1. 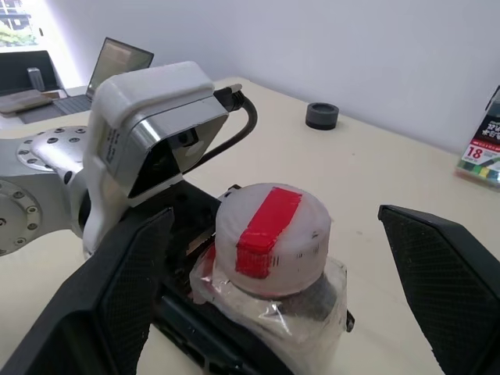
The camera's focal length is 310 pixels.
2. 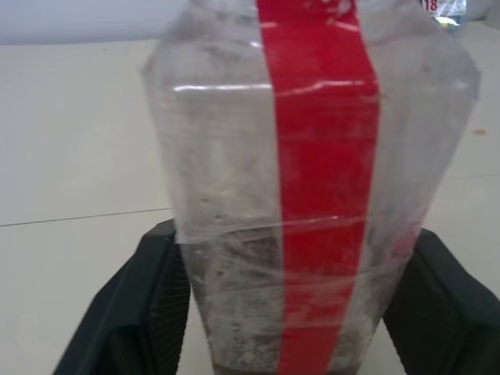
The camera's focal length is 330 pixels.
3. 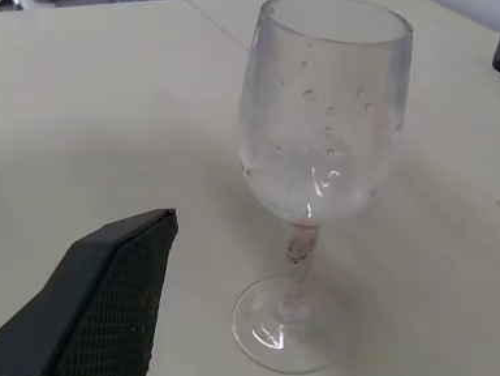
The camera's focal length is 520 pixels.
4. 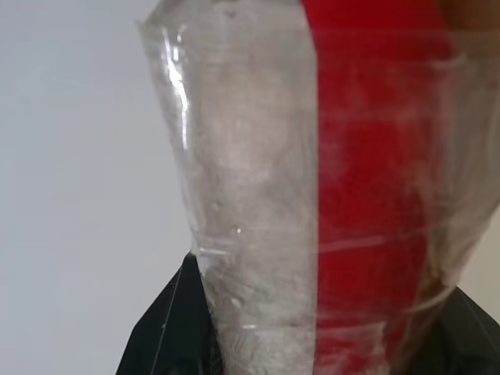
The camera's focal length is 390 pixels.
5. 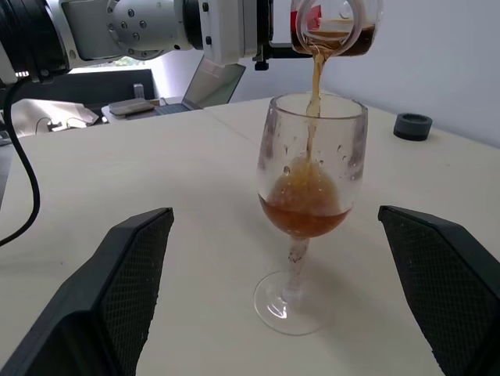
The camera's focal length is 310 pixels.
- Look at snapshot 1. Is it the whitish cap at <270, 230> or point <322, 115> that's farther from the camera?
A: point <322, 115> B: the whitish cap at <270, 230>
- A: point <322, 115>
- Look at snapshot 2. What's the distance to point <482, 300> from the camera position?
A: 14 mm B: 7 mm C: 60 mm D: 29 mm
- C: 60 mm
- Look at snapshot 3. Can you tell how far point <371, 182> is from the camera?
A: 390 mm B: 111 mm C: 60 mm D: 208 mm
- D: 208 mm
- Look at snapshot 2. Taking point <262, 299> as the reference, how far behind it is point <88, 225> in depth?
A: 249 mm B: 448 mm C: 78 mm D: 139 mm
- D: 139 mm
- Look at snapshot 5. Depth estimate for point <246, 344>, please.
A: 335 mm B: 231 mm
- B: 231 mm
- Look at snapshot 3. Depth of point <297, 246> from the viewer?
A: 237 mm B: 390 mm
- A: 237 mm
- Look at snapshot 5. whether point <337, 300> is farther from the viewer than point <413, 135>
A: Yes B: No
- B: No
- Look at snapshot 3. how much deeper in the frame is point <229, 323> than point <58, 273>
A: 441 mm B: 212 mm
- B: 212 mm
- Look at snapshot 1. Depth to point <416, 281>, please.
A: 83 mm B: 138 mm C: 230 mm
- A: 83 mm
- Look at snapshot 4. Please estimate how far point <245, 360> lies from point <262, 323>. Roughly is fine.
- 10 mm
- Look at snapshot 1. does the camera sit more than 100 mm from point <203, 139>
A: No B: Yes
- B: Yes
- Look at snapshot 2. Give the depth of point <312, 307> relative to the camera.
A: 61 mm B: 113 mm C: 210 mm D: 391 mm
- A: 61 mm
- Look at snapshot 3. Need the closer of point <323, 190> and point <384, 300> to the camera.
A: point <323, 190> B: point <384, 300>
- A: point <323, 190>
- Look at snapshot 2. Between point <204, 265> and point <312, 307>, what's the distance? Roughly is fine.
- 21 mm
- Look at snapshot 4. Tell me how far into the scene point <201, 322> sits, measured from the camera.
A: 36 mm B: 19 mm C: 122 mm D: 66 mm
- D: 66 mm
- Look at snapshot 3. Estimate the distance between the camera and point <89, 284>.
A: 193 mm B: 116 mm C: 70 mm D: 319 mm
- C: 70 mm
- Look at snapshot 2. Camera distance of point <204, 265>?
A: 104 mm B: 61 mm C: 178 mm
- B: 61 mm
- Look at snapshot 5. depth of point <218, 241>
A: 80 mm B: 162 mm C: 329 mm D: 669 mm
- C: 329 mm
